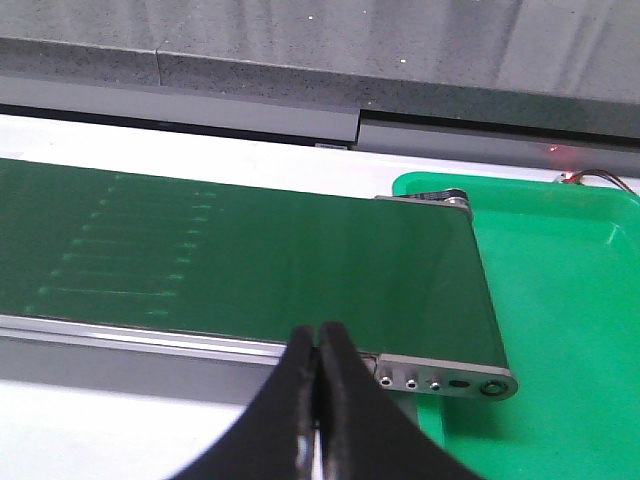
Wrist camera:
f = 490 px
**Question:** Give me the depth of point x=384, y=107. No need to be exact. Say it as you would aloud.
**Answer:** five hundred thirty-eight millimetres

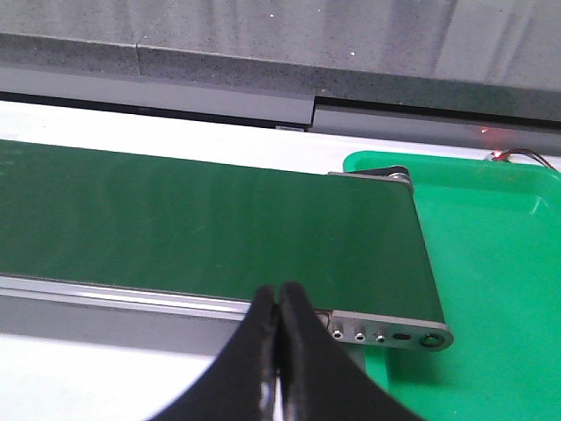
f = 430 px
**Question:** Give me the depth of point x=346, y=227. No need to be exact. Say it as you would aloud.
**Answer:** three hundred forty-five millimetres

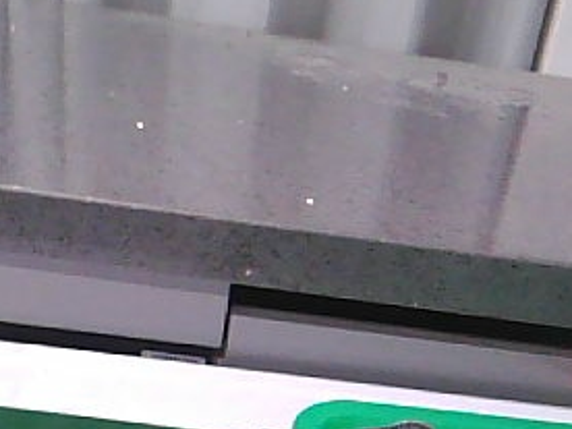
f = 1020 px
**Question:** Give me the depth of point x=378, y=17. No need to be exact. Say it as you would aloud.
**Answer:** one thousand one hundred thirty-four millimetres

